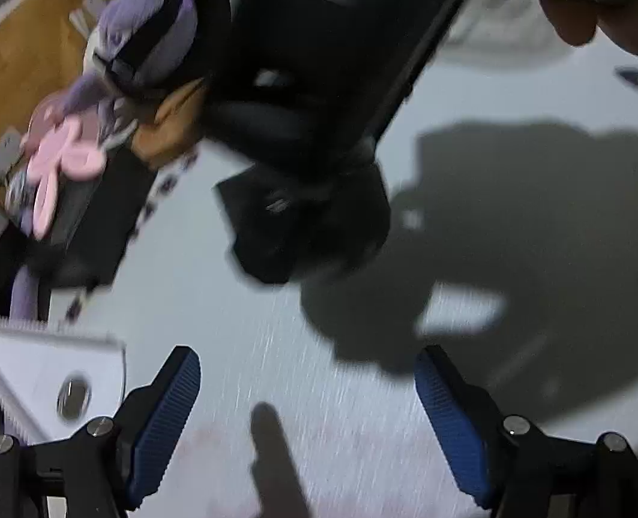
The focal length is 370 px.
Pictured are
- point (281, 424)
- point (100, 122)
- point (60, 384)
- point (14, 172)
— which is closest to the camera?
point (281, 424)

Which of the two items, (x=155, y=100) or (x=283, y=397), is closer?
(x=283, y=397)

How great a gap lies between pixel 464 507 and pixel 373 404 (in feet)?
0.17

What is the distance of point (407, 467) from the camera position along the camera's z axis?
0.11 metres

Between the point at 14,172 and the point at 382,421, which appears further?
the point at 14,172

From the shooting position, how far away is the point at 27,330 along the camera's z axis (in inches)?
7.52

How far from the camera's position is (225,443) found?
140 mm

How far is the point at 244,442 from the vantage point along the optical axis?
0.450ft

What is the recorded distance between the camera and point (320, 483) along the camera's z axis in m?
0.12

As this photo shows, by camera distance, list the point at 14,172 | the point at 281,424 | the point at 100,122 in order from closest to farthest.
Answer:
the point at 281,424
the point at 100,122
the point at 14,172

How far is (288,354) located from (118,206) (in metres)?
0.18

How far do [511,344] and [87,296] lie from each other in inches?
10.49

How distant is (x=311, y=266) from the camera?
0.360 ft

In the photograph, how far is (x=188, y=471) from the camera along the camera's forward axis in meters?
0.14

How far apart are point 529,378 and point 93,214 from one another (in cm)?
26.3

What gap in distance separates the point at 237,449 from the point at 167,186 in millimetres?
201

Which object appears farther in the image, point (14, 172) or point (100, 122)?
point (14, 172)

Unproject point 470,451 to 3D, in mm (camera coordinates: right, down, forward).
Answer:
(35, 44, 71)

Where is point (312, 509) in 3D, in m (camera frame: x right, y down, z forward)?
(-0.002, 0.093, 0.113)

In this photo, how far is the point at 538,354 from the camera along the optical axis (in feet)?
0.37

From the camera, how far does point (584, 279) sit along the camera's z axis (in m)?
0.12

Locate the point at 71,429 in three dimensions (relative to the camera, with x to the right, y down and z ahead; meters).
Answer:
(-0.141, 0.099, 0.159)

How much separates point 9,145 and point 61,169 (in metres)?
0.86
